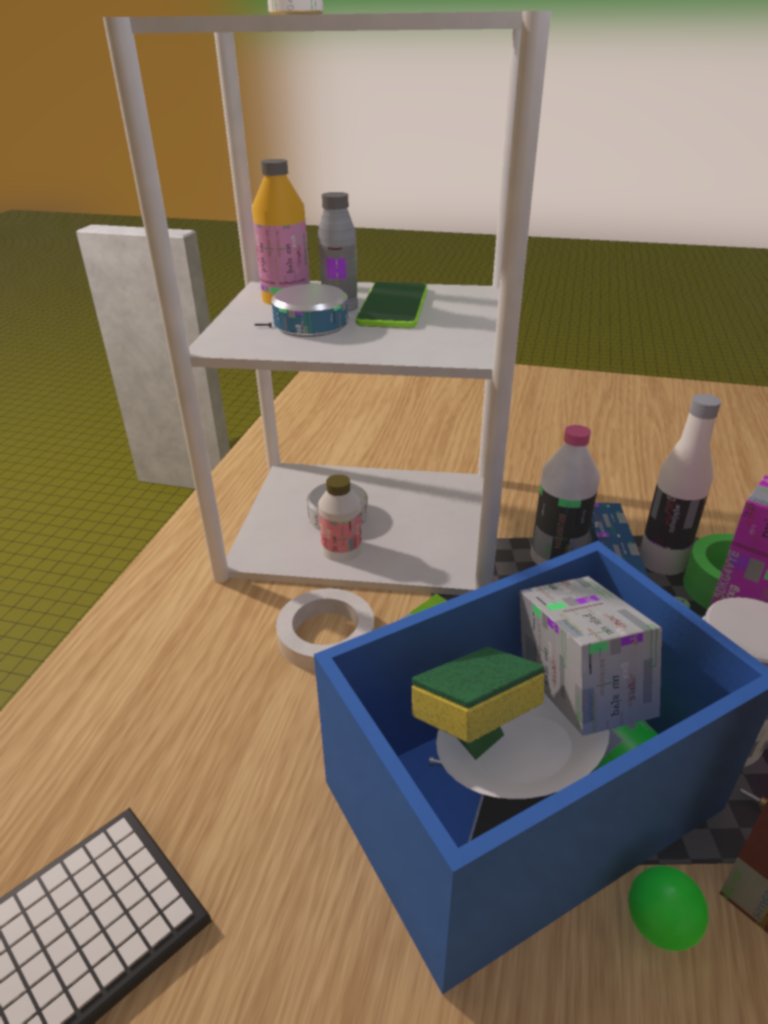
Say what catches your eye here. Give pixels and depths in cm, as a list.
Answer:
- sponge (477, 693): 52.1 cm

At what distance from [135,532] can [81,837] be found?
4.870 ft

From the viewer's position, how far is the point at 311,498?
96.3 cm

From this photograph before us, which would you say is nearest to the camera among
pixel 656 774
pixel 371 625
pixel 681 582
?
pixel 656 774

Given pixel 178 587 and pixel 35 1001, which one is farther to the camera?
pixel 178 587

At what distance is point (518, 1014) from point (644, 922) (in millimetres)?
113

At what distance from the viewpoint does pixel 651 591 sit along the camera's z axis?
0.613 m

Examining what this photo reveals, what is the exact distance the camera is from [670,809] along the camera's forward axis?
55.2 cm

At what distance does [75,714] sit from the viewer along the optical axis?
0.723 m

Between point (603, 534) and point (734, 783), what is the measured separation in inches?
14.38

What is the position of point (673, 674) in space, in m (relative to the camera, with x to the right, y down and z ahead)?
(0.256, 0.144, 0.619)

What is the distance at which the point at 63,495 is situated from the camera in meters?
2.172

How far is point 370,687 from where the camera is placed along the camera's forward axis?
59.6 centimetres

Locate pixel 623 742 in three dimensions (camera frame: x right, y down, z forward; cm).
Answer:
(20.2, 19.4, 58.8)

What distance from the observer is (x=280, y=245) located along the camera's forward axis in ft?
2.671

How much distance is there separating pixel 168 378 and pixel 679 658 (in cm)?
170.3

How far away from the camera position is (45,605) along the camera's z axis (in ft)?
5.768

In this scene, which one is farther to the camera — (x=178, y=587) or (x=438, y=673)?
(x=178, y=587)
